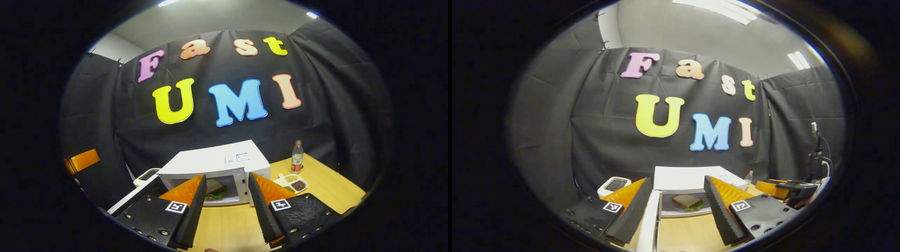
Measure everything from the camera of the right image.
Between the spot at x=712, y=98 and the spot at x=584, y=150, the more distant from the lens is the spot at x=712, y=98.
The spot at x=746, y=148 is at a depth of 89.9 cm.
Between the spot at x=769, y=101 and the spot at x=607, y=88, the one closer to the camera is the spot at x=607, y=88.
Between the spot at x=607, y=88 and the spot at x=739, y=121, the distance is 116.4 cm.
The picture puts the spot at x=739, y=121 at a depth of 92.5 cm.
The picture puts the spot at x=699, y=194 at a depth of 56.1 cm.
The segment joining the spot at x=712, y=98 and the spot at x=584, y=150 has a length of 109.9 cm.
